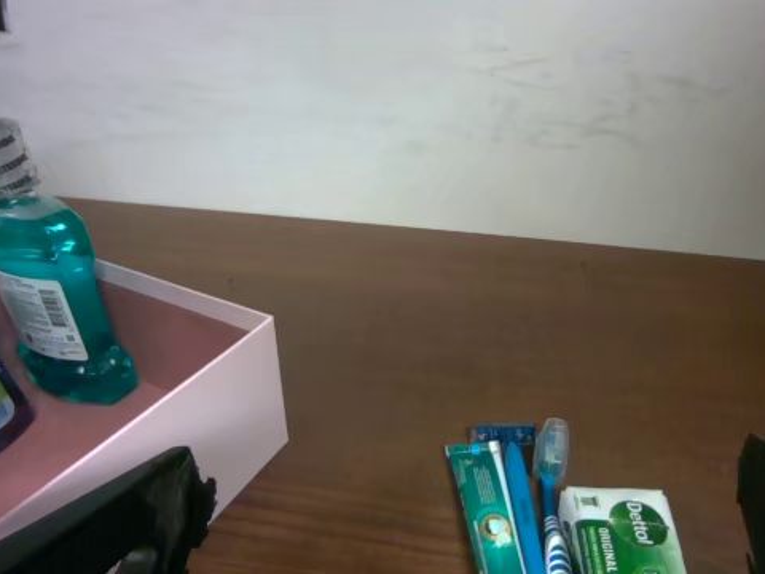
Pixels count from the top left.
Suppose two grippers wait at opposite side edges of the image. Which one, left or right, has the shorter reach to the green Dettol soap pack? right
Where would you grab the green Dettol soap pack, its left or right side, to pull it out toward the nearest side edge of the image? right
